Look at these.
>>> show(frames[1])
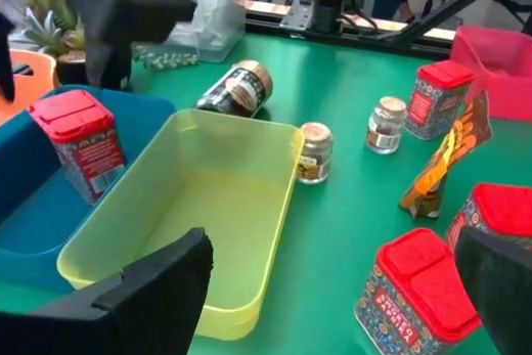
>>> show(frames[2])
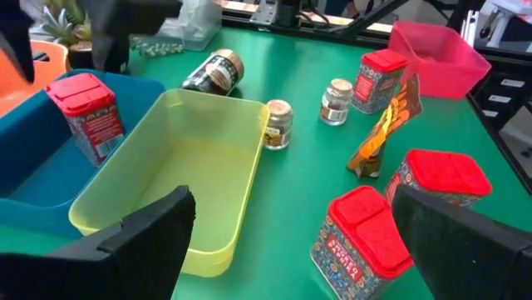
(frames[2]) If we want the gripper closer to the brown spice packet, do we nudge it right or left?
right

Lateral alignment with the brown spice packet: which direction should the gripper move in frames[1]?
right

